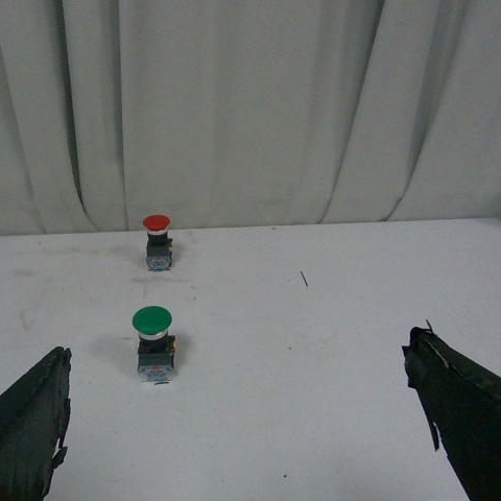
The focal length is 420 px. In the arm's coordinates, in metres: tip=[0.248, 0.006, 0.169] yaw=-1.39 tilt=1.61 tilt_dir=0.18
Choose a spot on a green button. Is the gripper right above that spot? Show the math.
Green button: pixel (152, 320)
Spot straight below the gripper: below the picture
Offset right in the picture ~ -0.048 m
Offset up in the picture ~ 0.243 m
Picture right, in the arm's axes = (cos(yaw), sin(yaw)) = (cos(-1.39), sin(-1.39)) = (0.180, -0.984)
Picture up, in the arm's axes = (-sin(yaw), cos(yaw)) = (0.984, 0.180)
Move = offset right * picture right + offset up * picture up = -0.048 * (0.180, -0.984) + 0.243 * (0.984, 0.180) = (0.230, 0.091) m
New position = tip + move = (0.248, 0.006) + (0.230, 0.091) = (0.478, 0.097) m
Distance to move = sqrt(0.230**2 + 0.091**2) = 0.247 m
Lined up (within 0.02 m)? 0.247 >= 0.02, so no
